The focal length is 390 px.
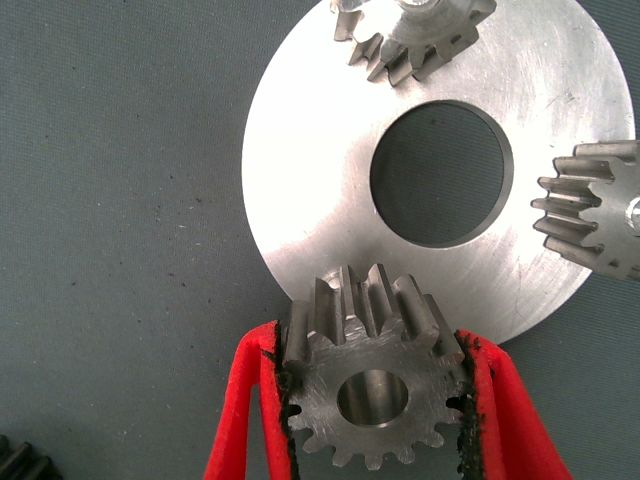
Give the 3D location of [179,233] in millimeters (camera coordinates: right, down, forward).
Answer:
(-54, -4, 145)

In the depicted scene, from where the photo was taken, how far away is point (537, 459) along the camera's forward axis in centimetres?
6.5

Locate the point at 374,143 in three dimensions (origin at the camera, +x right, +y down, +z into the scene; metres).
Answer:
(0.017, -0.035, 0.134)

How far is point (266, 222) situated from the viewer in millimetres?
139

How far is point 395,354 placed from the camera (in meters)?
0.080

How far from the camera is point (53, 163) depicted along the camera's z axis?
5.40 inches

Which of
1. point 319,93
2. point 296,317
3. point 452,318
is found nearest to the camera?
point 296,317

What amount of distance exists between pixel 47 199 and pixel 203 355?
0.082 metres

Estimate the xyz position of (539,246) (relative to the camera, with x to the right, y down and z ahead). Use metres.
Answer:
(0.079, 0.001, 0.144)

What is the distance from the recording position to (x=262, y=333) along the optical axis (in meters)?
0.085

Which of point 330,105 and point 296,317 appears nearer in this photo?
point 296,317

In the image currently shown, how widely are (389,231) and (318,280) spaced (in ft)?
0.161

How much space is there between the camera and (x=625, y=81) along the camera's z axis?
0.133 meters

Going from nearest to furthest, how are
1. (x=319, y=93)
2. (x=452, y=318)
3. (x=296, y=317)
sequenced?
(x=296, y=317) < (x=319, y=93) < (x=452, y=318)

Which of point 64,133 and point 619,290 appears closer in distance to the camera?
point 64,133

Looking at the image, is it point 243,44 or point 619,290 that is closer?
point 243,44

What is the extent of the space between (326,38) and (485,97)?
57 millimetres

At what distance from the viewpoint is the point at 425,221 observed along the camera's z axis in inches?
5.77

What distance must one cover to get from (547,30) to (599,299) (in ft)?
0.347

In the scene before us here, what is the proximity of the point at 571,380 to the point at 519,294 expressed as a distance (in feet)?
0.176

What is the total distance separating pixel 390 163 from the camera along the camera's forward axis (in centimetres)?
14.1

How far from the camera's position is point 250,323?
15.4 cm
